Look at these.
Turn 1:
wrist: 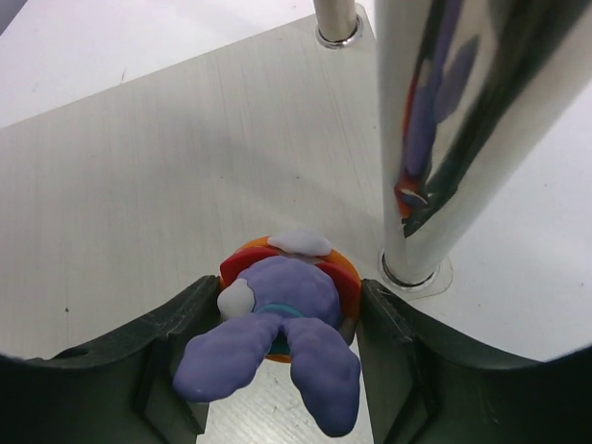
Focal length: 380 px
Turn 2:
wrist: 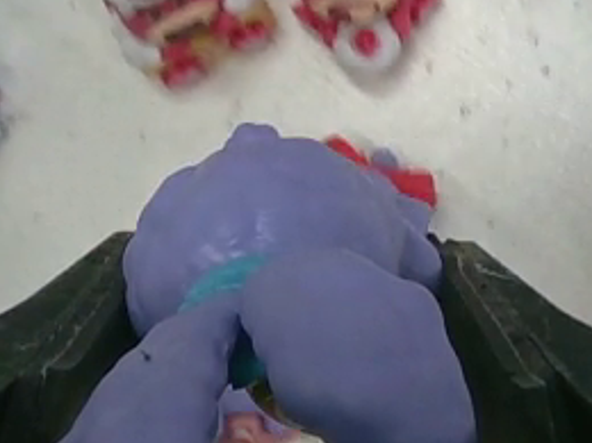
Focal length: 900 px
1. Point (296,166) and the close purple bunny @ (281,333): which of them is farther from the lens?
Point (296,166)
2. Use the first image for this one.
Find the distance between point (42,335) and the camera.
23.8 cm
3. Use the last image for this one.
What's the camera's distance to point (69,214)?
33.9 cm
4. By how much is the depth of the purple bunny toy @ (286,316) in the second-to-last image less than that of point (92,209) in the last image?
23.4 cm
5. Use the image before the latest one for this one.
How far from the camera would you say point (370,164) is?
22.2 cm
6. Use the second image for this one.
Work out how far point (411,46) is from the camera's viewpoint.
31.1 cm
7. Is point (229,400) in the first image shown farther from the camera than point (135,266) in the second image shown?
Yep
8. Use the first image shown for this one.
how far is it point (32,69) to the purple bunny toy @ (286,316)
44.7 cm
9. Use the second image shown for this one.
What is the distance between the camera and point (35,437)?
8.1 cm
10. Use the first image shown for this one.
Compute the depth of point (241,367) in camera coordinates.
8.4 cm
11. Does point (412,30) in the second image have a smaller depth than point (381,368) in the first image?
Nope
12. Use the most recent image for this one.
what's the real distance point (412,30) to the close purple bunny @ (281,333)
23.2 cm
